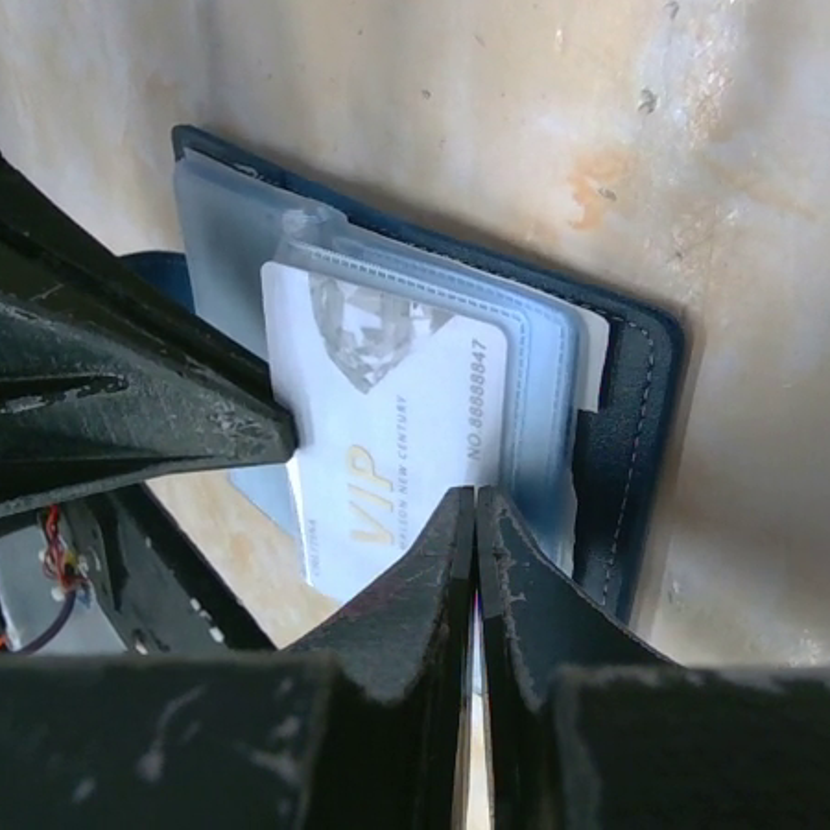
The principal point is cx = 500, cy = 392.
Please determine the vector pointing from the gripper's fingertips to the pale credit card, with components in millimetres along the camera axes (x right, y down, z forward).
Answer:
[-17, -26, 1]
